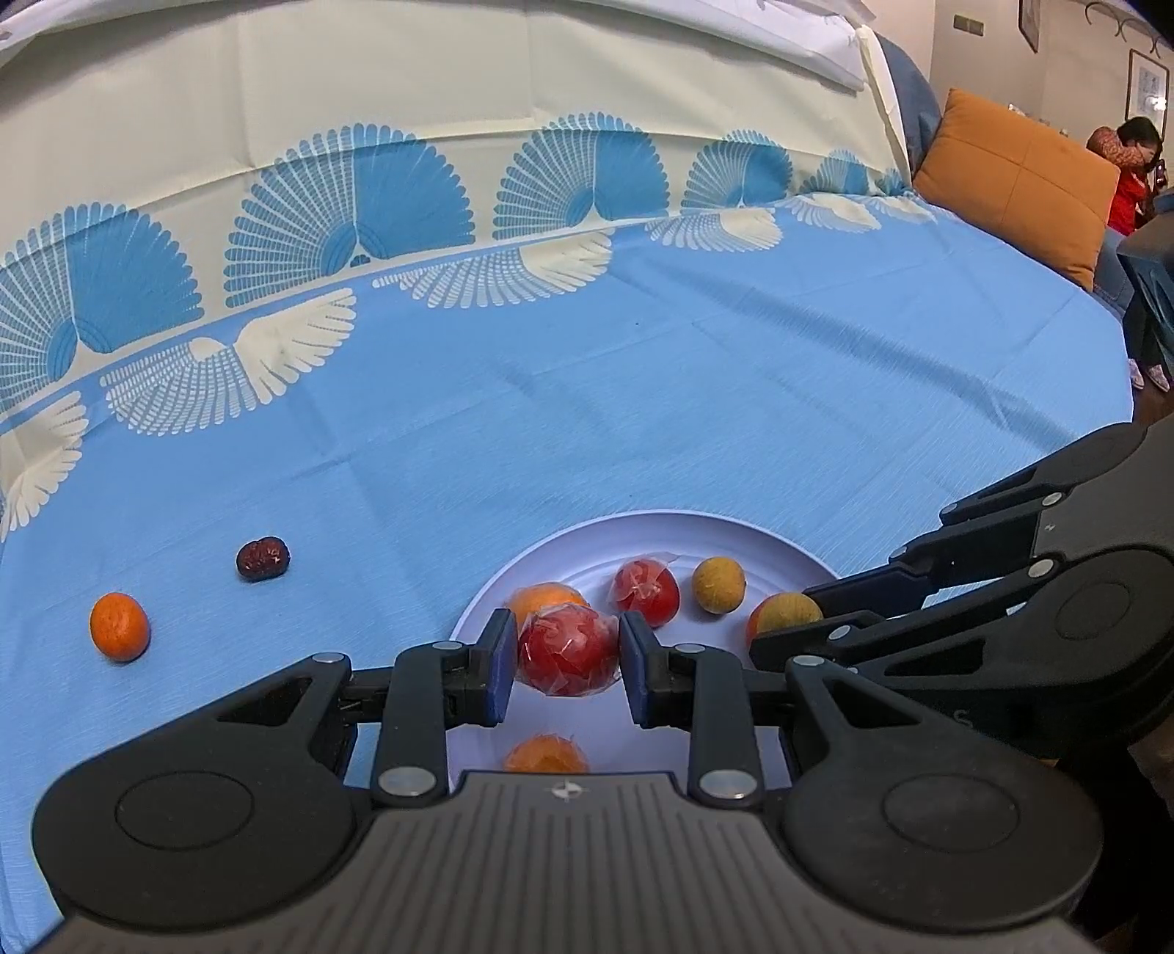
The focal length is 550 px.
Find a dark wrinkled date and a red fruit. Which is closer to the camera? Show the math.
Dark wrinkled date: pixel (263, 558), depth ≈ 26.5 cm
Red fruit: pixel (646, 584), depth ≈ 24.0 cm
Comparison: 24.0 < 26.5
Answer: red fruit
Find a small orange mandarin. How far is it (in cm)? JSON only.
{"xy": [119, 630], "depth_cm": 20.9}
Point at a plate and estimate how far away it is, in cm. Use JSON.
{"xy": [585, 555], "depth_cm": 26.5}
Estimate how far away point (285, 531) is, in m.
0.296
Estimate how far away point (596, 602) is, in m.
0.256
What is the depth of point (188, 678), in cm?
22.1
